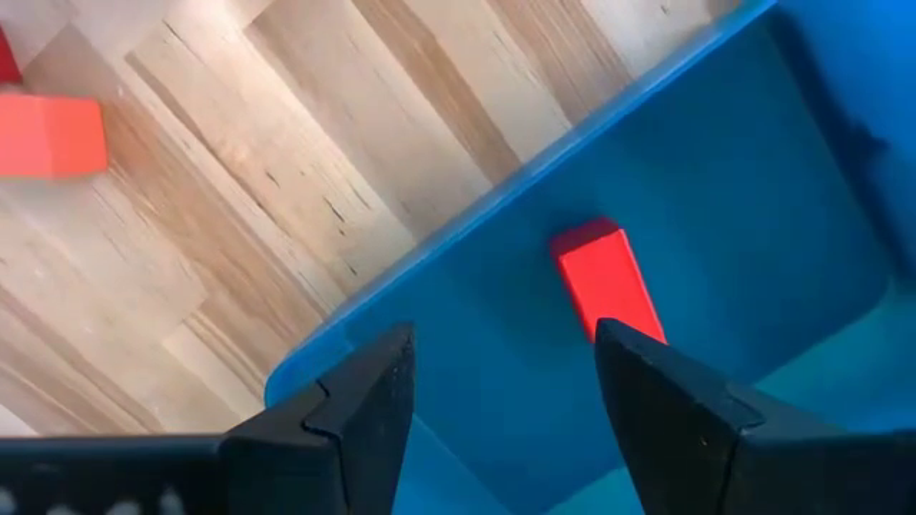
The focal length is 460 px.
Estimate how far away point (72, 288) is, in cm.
22.3
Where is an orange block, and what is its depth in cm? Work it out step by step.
Location: (52, 135)
Edge pixels: (53, 97), (53, 178)
Size in pixels = 178 − 97 = 81 px
Actual size ≈ 3.0 cm
Distance from the camera = focal length × actual size ÷ size in pixels = 460 × 3.0 ÷ 81 = 17.0 cm
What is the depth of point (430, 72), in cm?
20.0
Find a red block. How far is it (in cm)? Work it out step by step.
Location: (593, 252)
Edge pixels: (576, 304), (639, 277)
Size in pixels = √((639 − 576)² + (304 − 277)²) = 69 px
Actual size ≈ 2.9 cm
Distance from the camera = focal length × actual size ÷ size in pixels = 460 × 2.9 ÷ 69 = 19.3 cm
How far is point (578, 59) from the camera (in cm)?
19.9
